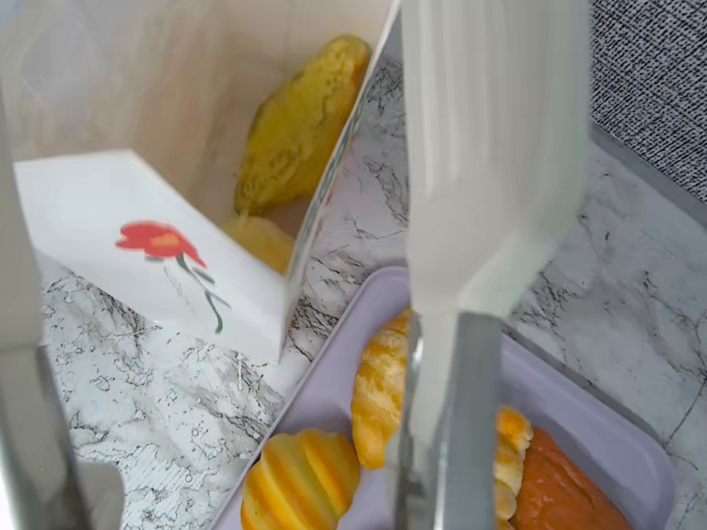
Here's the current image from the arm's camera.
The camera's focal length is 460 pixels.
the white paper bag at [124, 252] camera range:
173 millimeters.
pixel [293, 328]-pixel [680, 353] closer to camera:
Pixel [293, 328].
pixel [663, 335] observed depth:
439 millimeters.
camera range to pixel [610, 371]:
422 millimeters.
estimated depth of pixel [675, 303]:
449 millimeters.
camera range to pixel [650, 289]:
448 millimeters.
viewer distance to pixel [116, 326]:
349 millimeters.
